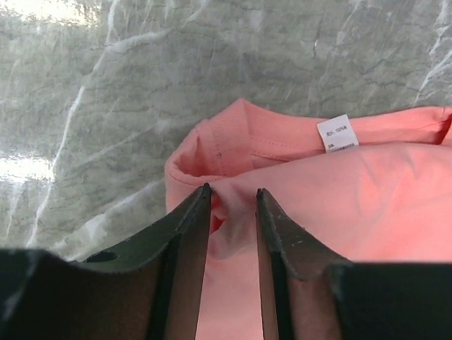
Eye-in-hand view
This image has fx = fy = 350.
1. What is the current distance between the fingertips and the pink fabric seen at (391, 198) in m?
0.113 metres
